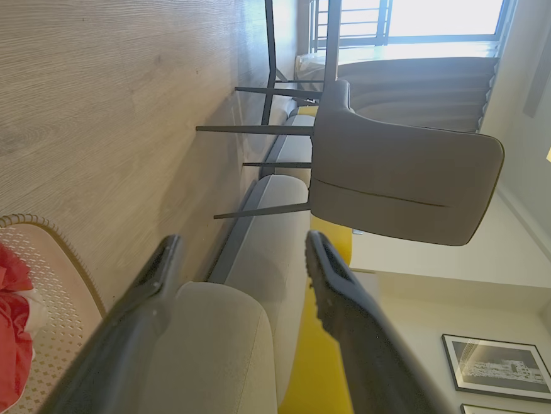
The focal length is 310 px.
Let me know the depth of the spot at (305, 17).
3.296 meters

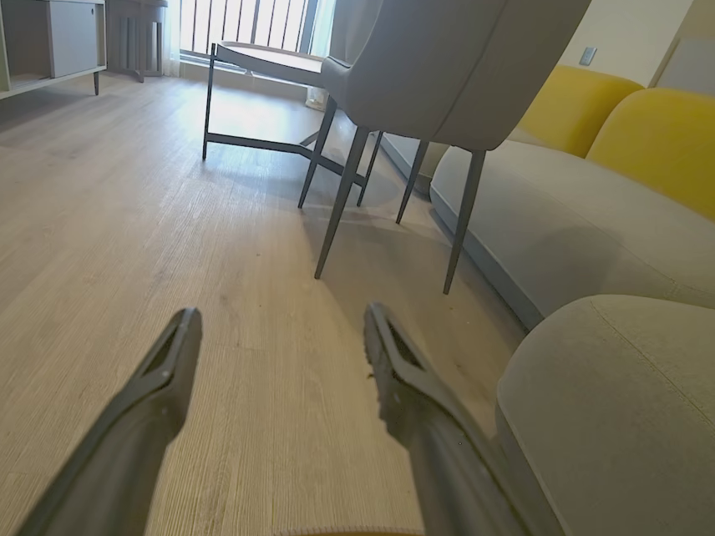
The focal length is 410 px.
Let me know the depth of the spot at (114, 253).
0.969 meters

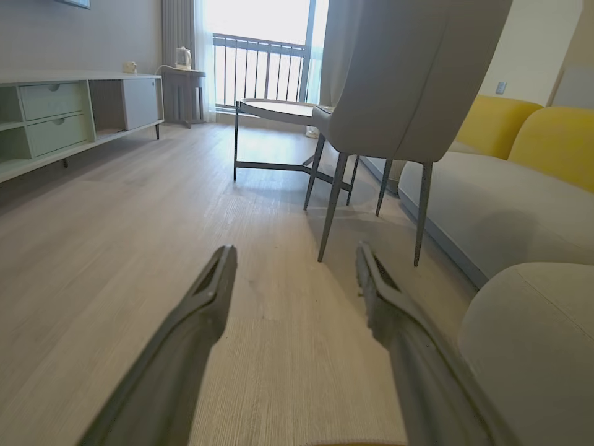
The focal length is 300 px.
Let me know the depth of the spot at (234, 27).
3.482 meters

